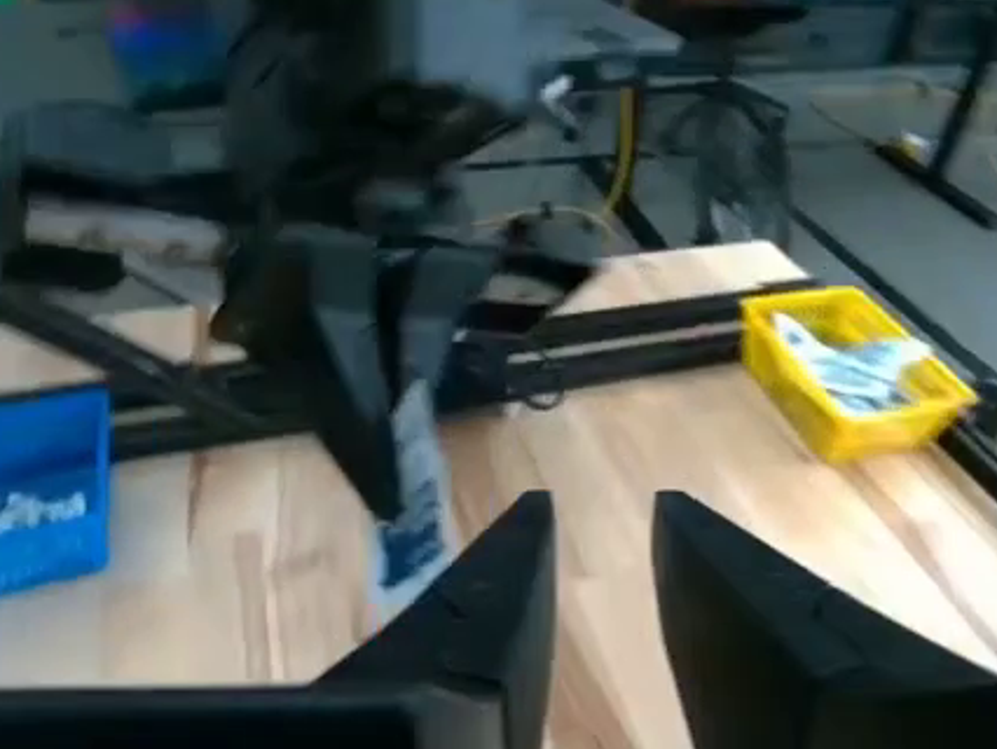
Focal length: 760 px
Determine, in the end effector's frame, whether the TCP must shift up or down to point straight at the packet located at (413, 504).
down
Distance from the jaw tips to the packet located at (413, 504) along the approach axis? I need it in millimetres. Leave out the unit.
79
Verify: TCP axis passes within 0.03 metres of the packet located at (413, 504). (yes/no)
no
